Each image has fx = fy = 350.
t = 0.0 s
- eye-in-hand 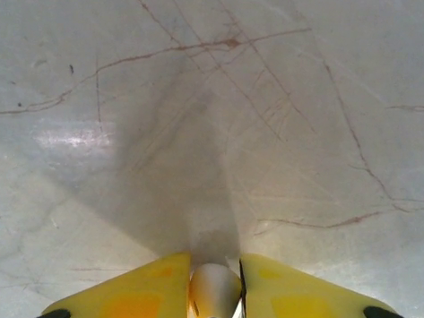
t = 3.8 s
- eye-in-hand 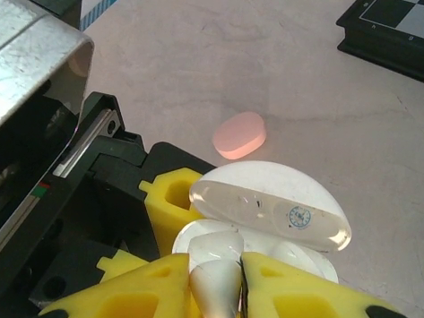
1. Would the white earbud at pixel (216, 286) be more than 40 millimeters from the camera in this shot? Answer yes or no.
Yes
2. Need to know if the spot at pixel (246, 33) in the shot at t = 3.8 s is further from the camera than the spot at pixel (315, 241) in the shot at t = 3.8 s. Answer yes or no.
Yes
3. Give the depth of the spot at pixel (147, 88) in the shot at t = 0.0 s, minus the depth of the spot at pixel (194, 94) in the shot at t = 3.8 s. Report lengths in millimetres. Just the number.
-388
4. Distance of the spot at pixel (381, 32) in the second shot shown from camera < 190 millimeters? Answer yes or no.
No
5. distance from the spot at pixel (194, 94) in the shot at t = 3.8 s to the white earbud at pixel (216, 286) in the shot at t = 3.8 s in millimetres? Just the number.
392
